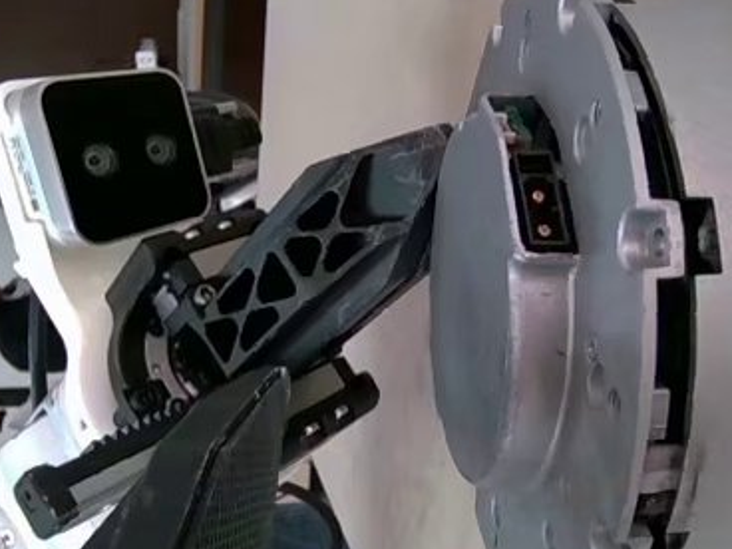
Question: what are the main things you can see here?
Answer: a round silver metal part, black gripper fingers, a white device with two lenses

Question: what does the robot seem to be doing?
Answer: handling a round metal part

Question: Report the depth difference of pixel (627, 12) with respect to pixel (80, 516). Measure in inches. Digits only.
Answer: -2.8

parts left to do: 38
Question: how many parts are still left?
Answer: 38 parts

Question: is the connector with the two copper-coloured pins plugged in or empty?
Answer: it's empty, with nothing plugged into it.

